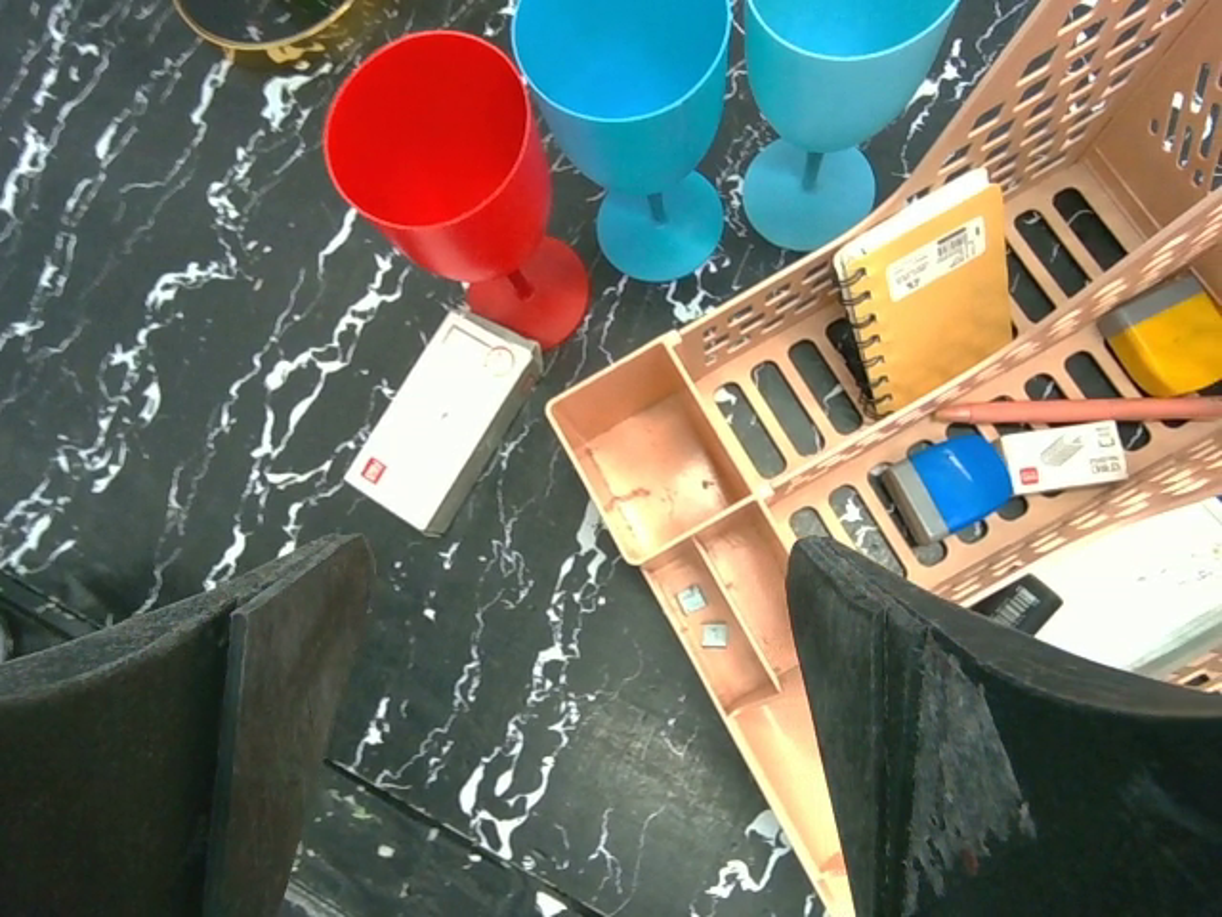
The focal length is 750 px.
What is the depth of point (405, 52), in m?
0.30
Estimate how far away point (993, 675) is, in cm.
7.7
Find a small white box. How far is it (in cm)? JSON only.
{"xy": [1083, 453], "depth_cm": 36.6}
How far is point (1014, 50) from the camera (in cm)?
25.1
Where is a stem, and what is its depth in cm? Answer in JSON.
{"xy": [812, 167], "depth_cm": 40.5}
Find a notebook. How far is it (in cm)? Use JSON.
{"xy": [923, 276], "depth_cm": 34.5}
